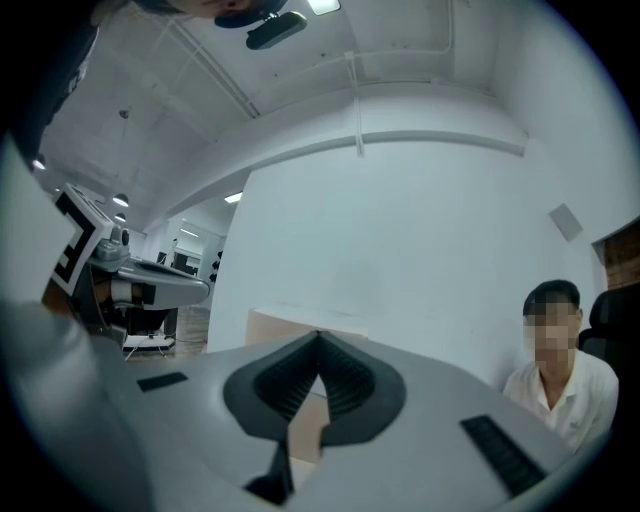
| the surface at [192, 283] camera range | 5.4 in |
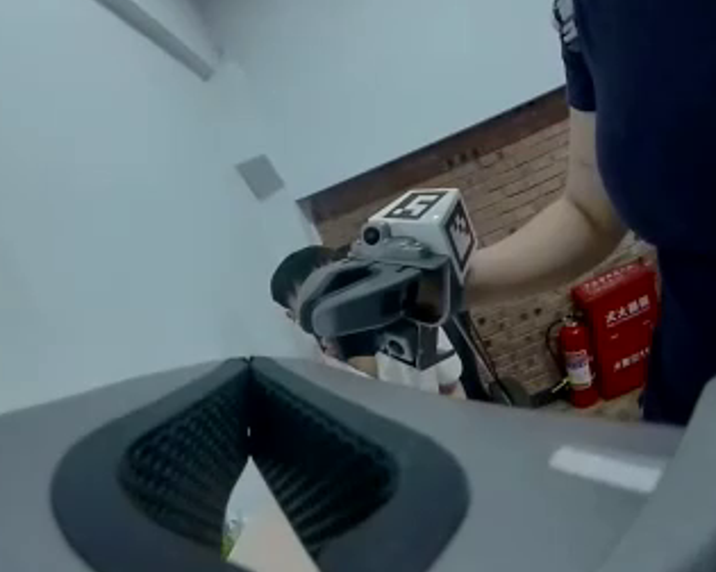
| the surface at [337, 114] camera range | 60.2 in |
